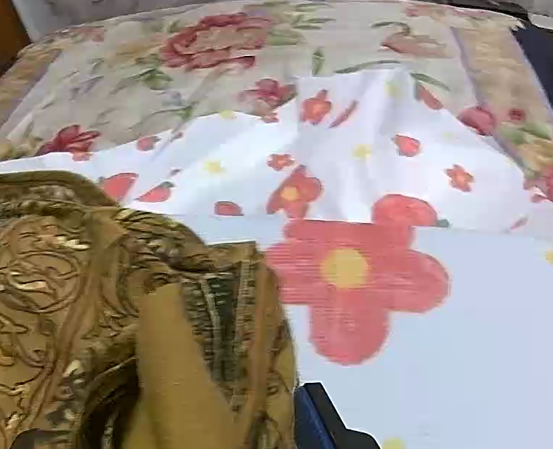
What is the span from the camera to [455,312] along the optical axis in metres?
0.166

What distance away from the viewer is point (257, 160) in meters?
0.545

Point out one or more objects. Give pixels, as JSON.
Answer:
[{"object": "mustard patterned cloth", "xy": [67, 351]}]

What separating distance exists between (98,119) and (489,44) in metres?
0.851

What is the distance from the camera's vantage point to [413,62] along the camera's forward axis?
2.715 ft

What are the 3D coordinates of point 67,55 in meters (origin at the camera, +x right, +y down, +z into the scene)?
(-0.523, -0.458, 1.034)

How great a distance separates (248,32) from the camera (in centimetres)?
99.2

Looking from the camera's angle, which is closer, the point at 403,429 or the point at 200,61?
the point at 403,429

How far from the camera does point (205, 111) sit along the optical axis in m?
0.778

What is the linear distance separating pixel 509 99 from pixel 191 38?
71.4 cm

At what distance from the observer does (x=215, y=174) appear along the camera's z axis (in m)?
0.551

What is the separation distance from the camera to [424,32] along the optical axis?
3.022 ft

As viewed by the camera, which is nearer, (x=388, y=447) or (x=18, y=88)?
(x=388, y=447)

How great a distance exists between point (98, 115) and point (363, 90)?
548mm

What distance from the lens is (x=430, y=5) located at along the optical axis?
103.5 centimetres

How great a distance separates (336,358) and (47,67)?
1121 mm

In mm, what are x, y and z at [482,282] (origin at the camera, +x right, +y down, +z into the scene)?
(88, 22, 175)

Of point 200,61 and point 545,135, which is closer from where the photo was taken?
point 545,135
